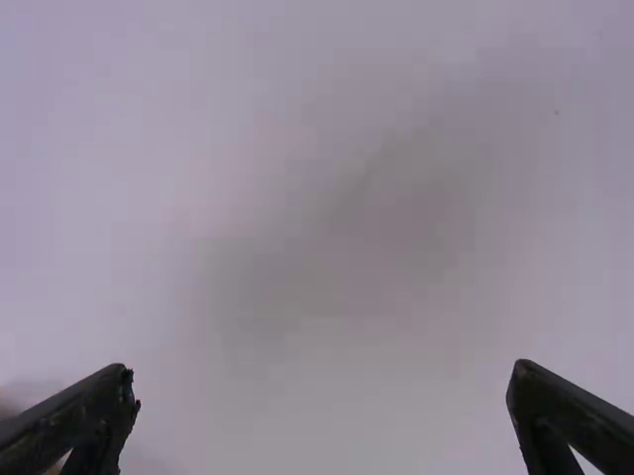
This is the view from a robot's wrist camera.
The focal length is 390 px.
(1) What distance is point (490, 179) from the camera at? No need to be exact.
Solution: 16 cm
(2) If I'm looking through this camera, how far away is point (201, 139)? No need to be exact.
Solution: 15 cm
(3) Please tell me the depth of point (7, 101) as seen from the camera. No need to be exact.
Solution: 14 cm
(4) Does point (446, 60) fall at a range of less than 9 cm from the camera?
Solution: no
